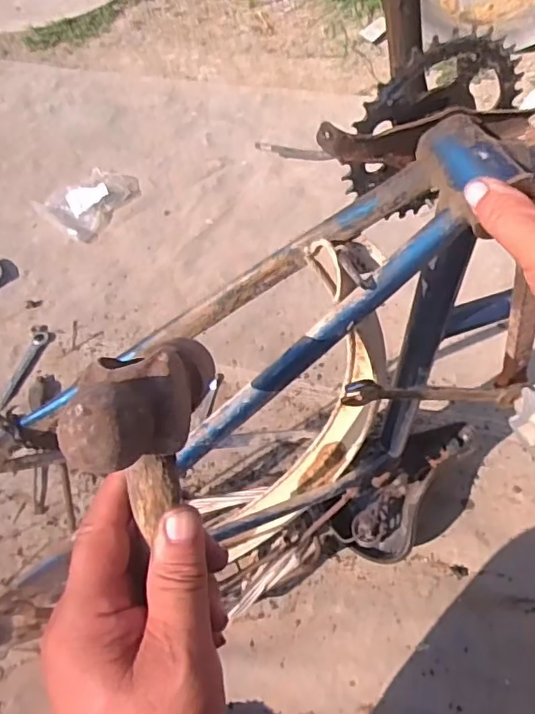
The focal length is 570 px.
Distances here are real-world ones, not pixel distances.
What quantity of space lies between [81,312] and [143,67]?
74.4cm

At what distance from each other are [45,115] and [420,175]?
4.015 ft

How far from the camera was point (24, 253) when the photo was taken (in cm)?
110.4

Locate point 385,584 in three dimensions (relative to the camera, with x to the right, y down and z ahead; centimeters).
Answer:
(16.2, 31.2, 78.2)

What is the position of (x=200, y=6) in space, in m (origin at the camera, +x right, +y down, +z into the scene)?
(-0.185, -0.971, 1.577)

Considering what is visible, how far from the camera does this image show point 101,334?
1.025 meters

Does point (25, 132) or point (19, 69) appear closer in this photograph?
point (25, 132)

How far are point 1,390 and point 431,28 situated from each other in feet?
4.484

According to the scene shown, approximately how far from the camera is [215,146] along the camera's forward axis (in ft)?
4.163

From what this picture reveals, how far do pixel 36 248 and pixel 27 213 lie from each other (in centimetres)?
9.8

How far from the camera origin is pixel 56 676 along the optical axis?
217 millimetres

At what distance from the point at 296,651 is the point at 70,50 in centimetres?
147.1

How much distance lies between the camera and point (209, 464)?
0.894 metres

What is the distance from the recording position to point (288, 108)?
131.9cm

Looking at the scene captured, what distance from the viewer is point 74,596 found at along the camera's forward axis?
227mm

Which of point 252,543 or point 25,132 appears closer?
point 252,543

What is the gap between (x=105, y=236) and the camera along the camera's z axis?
113.9 cm

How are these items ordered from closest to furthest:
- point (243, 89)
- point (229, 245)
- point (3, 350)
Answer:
point (3, 350) < point (229, 245) < point (243, 89)

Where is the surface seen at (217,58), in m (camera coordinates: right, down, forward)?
(-0.127, -0.759, 1.446)

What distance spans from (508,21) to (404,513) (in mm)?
1356

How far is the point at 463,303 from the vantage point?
0.454 meters

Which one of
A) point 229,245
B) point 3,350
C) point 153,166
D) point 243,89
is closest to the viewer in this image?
point 3,350

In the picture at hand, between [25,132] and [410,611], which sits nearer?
[410,611]
